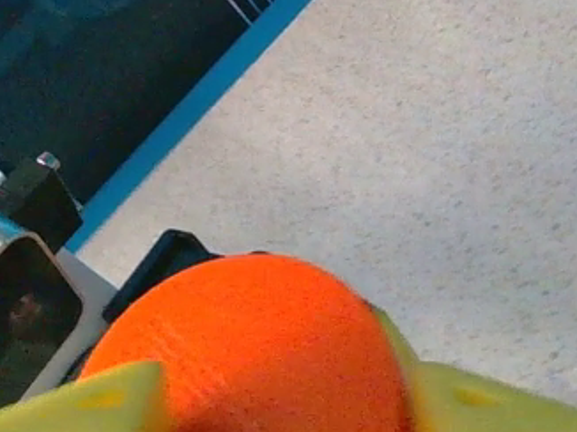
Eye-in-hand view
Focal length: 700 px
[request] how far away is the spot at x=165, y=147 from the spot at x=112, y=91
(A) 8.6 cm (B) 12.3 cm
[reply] A
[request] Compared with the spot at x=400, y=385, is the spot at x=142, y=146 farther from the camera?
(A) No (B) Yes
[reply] B
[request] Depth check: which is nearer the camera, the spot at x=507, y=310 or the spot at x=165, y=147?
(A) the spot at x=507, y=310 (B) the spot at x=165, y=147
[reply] A
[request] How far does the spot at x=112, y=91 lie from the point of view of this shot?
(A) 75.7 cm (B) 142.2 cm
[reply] A
